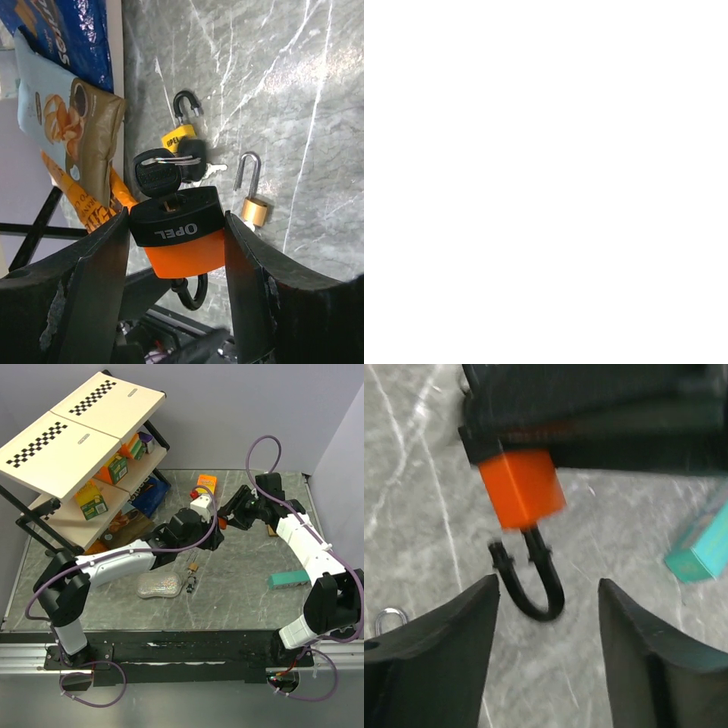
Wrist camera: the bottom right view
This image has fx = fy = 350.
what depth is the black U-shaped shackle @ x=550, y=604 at 5.5 in
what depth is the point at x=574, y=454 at 5.9 in
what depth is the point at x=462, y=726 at 3.9 in
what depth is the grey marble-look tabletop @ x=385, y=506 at 12.0 in
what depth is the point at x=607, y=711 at 12.7 in
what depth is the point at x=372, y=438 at 12.4 in
